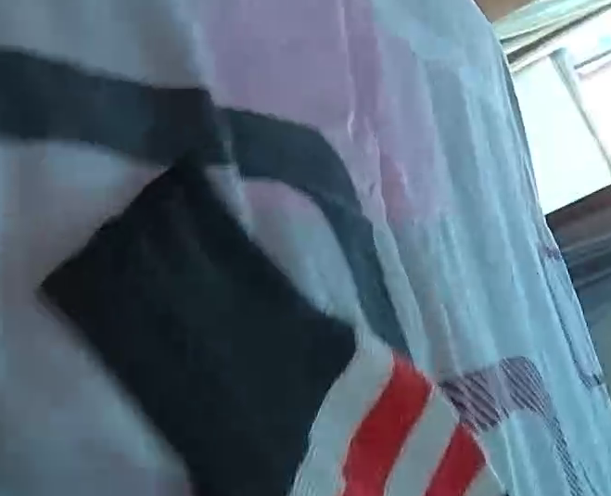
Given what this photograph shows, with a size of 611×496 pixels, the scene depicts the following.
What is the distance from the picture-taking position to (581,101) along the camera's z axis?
132.48 inches

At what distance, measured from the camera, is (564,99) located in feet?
11.152

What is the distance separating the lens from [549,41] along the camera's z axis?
341.4cm

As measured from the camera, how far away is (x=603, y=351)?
178.0 cm

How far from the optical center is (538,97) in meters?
3.473
